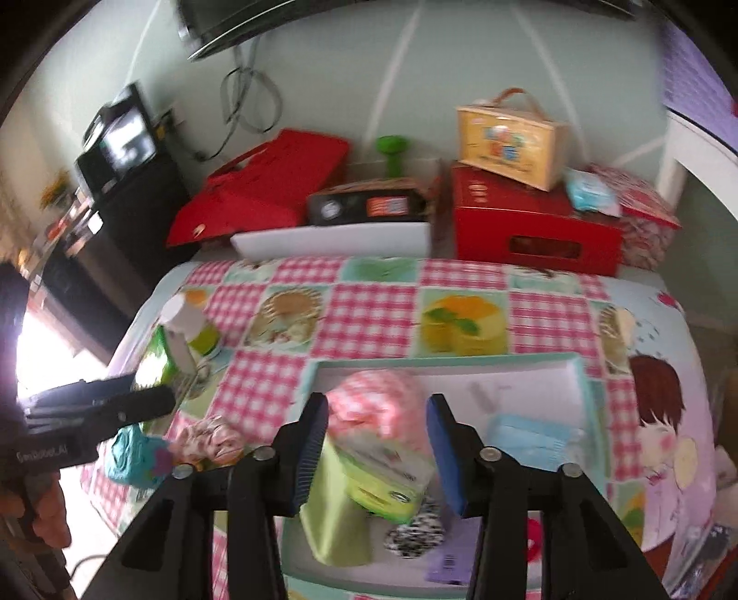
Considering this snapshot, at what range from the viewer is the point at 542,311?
319mm

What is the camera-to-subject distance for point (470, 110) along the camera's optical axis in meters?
0.399

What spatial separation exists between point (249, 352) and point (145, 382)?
23.4cm

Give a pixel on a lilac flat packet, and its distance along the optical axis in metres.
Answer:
(445, 563), 0.168 metres

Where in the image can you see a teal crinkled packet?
[126, 454]

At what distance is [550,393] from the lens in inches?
10.03

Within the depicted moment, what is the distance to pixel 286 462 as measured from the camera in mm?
72

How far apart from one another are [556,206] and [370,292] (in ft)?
1.211

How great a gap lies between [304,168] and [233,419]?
0.478 metres

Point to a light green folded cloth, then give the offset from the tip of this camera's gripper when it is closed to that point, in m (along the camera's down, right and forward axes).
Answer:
[334, 516], offset (0.119, -0.034, 0.062)

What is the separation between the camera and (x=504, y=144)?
1.337ft

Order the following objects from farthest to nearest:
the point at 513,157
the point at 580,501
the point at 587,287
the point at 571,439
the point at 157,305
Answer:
1. the point at 157,305
2. the point at 513,157
3. the point at 587,287
4. the point at 571,439
5. the point at 580,501

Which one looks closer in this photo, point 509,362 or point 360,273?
point 509,362

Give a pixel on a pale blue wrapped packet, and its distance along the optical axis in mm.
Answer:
[530,438], 210 mm

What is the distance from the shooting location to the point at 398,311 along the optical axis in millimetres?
362

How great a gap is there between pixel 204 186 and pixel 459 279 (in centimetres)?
89.4

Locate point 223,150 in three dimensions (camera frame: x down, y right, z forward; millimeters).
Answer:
(-529, -457, 648)

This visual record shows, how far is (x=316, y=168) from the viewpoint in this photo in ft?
1.654

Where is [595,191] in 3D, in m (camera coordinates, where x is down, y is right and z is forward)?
(-0.243, 0.402, 0.352)

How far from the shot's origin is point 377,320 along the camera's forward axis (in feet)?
1.185

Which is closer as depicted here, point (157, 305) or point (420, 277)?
point (420, 277)
